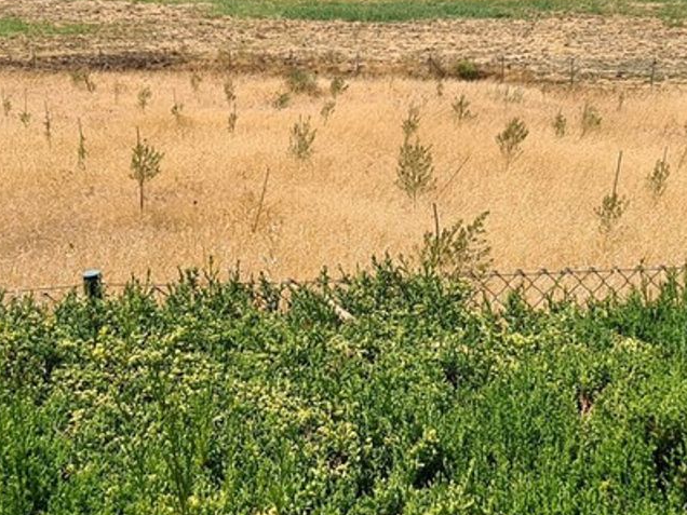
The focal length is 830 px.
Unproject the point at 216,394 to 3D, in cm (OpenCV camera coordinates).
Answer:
(-80, 83, 526)

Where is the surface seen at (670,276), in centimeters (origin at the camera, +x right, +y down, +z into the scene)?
(256, 13, 671)

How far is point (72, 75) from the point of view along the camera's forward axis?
23.9 metres

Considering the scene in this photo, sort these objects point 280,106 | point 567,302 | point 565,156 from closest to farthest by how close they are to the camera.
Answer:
point 567,302 < point 565,156 < point 280,106

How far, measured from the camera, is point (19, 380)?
5470 millimetres

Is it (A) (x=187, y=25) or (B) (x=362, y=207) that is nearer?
(B) (x=362, y=207)

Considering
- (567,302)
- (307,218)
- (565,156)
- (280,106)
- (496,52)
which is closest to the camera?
(567,302)

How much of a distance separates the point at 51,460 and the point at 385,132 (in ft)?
38.8

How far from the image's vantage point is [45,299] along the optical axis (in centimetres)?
738

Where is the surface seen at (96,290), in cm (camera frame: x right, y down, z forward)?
(-196, 24, 657)

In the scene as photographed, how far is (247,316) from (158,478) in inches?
83.6

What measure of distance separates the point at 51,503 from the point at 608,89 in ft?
66.8

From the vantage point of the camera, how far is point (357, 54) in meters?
30.0

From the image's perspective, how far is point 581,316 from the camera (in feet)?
21.1

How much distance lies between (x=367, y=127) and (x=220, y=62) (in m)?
12.7

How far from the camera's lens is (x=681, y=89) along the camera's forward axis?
74.0 ft

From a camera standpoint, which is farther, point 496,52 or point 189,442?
point 496,52

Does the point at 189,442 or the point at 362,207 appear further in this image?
the point at 362,207

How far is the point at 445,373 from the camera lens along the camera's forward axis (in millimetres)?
5658

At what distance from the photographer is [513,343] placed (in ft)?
19.4

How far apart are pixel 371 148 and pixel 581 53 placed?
63.3 ft

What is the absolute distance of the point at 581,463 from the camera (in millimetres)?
4462

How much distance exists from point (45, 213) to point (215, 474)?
306 inches
